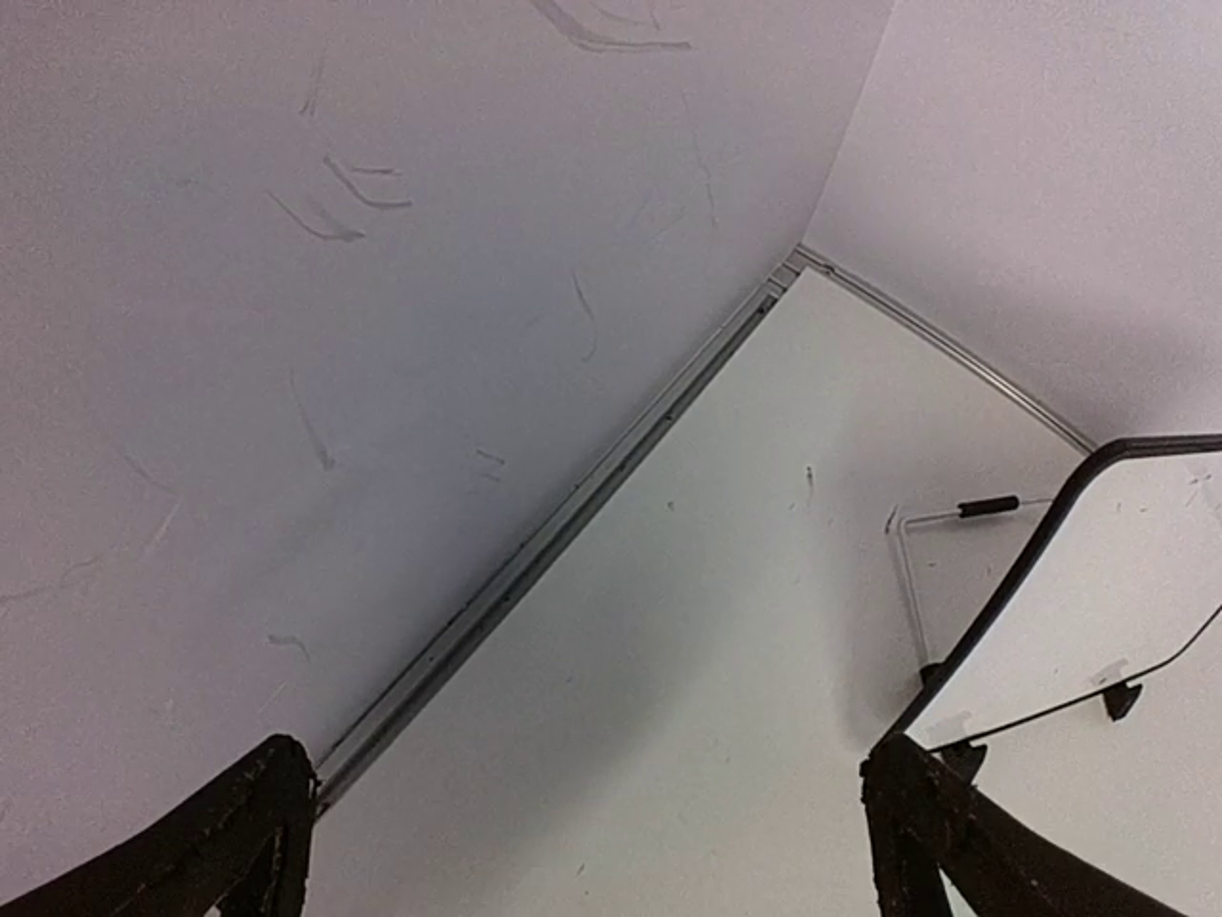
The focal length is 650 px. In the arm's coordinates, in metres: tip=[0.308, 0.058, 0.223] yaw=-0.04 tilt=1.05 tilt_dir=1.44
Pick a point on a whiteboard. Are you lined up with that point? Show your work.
Whiteboard: pixel (1127, 574)
Where the gripper would land if lowered vertically: (525, 815)
Gap right in the image ≈ 0.235 m
Gap up in the image ≈ 0.062 m
Image right, in the arm's axes = (cos(yaw), sin(yaw)) = (cos(-0.04), sin(-0.04)) = (0.999, -0.040)
Image up, in the arm's axes = (-sin(yaw), cos(yaw)) = (0.040, 0.999)
Move = gap right * image right + gap up * image up = 0.235 * (0.999, -0.040) + 0.062 * (0.040, 0.999) = (0.237, 0.053) m
New position = tip + move = (0.308, 0.058) + (0.237, 0.053) = (0.545, 0.111) m
Length of the move = sqrt(0.237^2 + 0.053^2) = 0.243 m
Lined up (within 0.02 m)? 0.243 >= 0.02, so no
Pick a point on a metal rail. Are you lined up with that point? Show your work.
Metal rail: pixel (554, 535)
Where the gripper would land if lowered vertically: (525, 815)
Gap right in the image ≈ 0.011 m
Gap up in the image ≈ 0.158 m
Image right, in the arm's axes = (cos(yaw), sin(yaw)) = (cos(-0.04), sin(-0.04)) = (0.999, -0.040)
Image up, in the arm's axes = (-sin(yaw), cos(yaw)) = (0.040, 0.999)
Move = gap right * image right + gap up * image up = 0.011 * (0.999, -0.040) + 0.158 * (0.040, 0.999) = (0.017, 0.157) m
New position = tip + move = (0.308, 0.058) + (0.017, 0.157) = (0.325, 0.215) m
Length of the move = sqrt(0.017^2 + 0.157^2) = 0.158 m
Lined up (within 0.02 m)? 0.158 >= 0.02, so no
